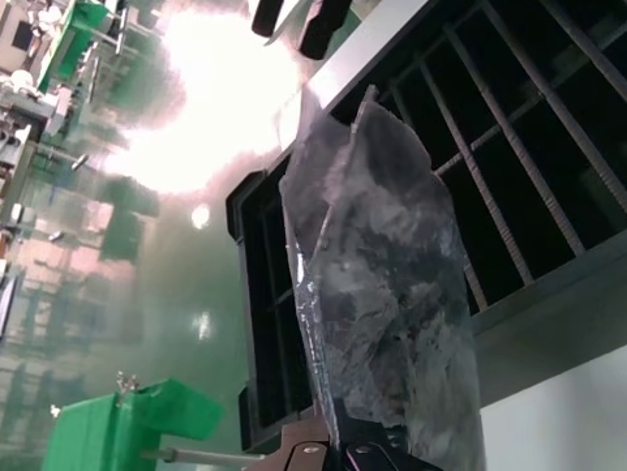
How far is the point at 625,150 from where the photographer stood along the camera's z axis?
0.375 meters

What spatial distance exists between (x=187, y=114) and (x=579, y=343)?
370.7 cm

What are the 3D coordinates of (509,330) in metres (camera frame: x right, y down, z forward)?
(0.131, 0.064, 0.348)

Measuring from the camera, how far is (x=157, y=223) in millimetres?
3573

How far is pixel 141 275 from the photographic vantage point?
3.513 meters

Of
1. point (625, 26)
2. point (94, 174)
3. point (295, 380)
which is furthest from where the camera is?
point (94, 174)

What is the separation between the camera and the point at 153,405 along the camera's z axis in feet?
3.774

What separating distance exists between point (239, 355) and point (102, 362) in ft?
5.733

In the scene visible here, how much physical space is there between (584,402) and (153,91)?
476.4 cm

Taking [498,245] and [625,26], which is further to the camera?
[498,245]

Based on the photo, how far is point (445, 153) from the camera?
0.480 m

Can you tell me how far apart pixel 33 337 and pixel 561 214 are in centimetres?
589.5

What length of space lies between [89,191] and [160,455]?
4.526 m

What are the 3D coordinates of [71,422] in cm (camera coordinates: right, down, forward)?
(-65.5, 50.4, 135.7)

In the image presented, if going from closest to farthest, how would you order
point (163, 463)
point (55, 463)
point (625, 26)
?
point (625, 26) < point (55, 463) < point (163, 463)

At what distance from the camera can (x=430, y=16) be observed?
0.503 metres

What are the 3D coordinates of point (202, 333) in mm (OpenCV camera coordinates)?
(-570, 501, 2617)

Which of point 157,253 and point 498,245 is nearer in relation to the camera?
point 498,245

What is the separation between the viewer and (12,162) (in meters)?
5.177

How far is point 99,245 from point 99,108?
2502mm

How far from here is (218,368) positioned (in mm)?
2406

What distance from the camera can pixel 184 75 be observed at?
4119 mm

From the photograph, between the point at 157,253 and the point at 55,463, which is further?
the point at 157,253
